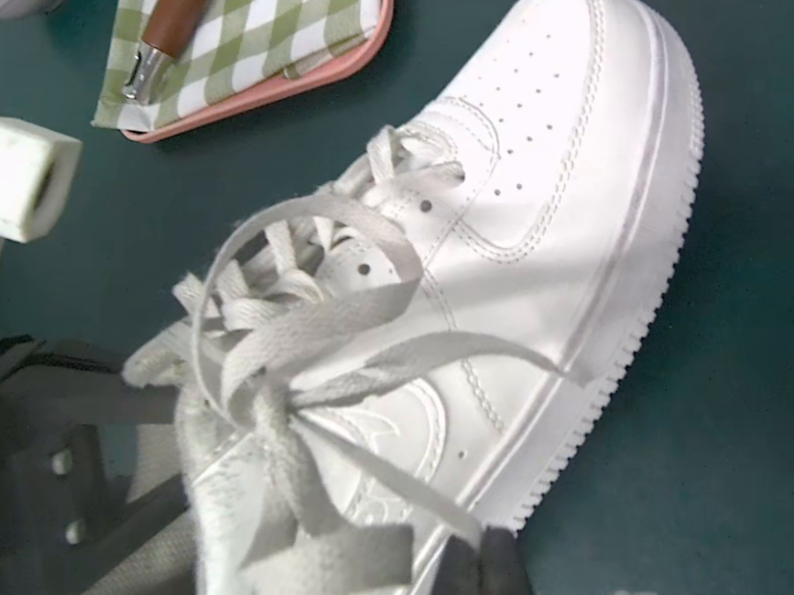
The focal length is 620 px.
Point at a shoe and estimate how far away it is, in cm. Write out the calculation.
Location: (393, 362)
Endpoints: (188, 310), (516, 527)
Span in the image = √((516 − 188)² + (527 − 310)²) = 393 px
Actual span ≈ 11.7 cm
Distance = focal length × actual span ÷ span in the image = 620 × 11.7 ÷ 393 = 18.5 cm
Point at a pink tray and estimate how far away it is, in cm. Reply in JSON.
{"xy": [277, 88], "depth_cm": 35.2}
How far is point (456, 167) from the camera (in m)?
0.205
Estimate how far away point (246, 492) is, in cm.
15.3
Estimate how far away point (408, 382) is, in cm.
17.8
